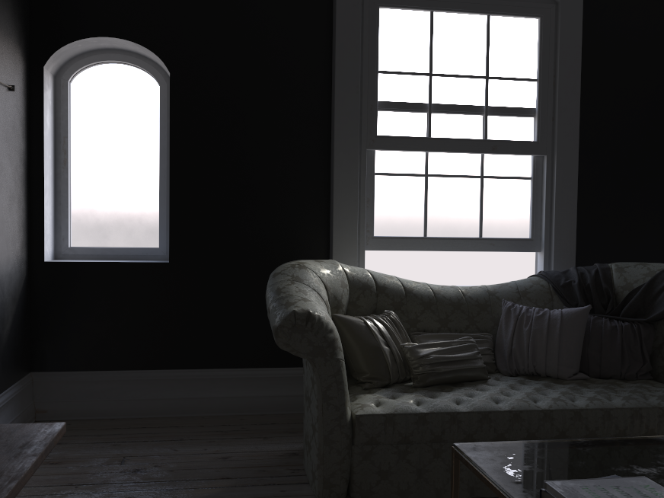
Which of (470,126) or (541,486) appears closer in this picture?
(541,486)

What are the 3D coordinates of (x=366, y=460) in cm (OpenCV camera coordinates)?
(17, 103, 328)

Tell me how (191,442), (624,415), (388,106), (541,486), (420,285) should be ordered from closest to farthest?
1. (541,486)
2. (624,415)
3. (191,442)
4. (420,285)
5. (388,106)

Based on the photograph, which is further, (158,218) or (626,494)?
(158,218)

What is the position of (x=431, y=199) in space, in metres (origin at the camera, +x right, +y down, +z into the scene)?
(0.73, -0.36, 4.97)

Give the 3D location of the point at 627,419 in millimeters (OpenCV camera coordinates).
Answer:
(1522, 882, 3475)

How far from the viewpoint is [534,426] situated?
3.40 meters

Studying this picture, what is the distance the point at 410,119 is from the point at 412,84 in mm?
244

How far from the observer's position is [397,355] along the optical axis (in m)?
3.83

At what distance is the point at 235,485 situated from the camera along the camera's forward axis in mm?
3441

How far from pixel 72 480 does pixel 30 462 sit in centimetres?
200

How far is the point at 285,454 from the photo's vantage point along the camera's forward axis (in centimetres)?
393

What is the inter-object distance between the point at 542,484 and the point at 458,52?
3.64m

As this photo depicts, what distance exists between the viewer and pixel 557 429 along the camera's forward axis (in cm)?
342

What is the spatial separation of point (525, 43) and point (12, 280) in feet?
12.8

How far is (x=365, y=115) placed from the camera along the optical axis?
15.7 ft

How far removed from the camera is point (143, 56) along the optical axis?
4937 millimetres

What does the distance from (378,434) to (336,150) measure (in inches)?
85.4

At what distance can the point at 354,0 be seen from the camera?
15.5 ft

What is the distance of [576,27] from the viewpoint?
5.01 meters

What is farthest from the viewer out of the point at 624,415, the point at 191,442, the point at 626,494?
the point at 191,442

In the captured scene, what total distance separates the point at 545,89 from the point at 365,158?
1456mm

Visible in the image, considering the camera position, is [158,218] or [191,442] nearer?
[191,442]
